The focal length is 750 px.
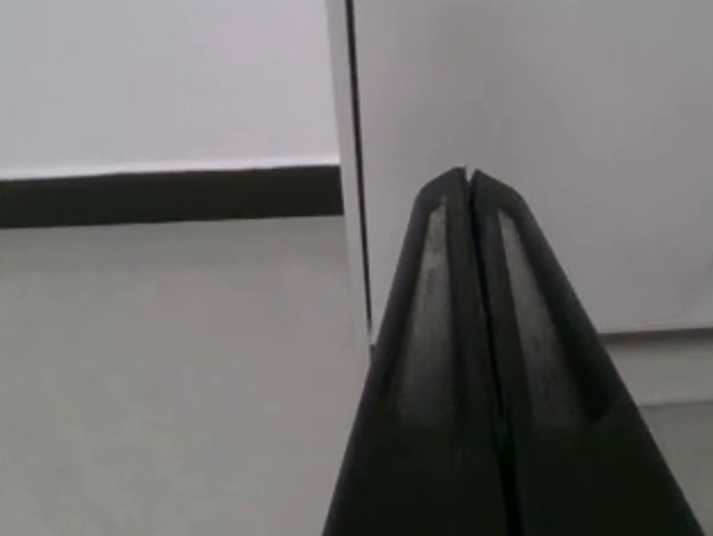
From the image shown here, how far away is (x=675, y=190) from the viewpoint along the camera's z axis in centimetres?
38.6

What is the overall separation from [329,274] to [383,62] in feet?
1.18

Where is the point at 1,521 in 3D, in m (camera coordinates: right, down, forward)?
(-0.256, 0.182, 0.556)

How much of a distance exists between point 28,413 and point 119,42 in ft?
0.98

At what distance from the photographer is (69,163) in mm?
656

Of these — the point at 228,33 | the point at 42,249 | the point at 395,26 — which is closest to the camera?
the point at 395,26

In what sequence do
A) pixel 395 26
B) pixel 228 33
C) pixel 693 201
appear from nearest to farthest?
pixel 395 26
pixel 693 201
pixel 228 33

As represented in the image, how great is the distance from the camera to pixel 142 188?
66.9 centimetres

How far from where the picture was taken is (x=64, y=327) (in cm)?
64.5

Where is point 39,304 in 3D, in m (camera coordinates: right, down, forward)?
(-0.274, 0.031, 0.659)

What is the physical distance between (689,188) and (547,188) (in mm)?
79

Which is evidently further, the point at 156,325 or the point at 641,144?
the point at 156,325

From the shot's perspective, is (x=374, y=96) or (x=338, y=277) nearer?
(x=374, y=96)

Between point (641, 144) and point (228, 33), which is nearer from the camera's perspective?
point (641, 144)

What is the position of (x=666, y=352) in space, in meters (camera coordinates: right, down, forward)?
(0.248, 0.068, 0.583)

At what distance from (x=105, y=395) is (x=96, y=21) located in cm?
29.1

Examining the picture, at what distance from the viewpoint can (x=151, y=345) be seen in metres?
0.63

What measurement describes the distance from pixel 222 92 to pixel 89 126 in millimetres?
118

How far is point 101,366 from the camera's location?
0.62 m

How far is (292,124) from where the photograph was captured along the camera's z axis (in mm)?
633

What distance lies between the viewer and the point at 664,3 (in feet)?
0.98

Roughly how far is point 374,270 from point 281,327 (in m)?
0.23

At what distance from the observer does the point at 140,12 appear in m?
0.55
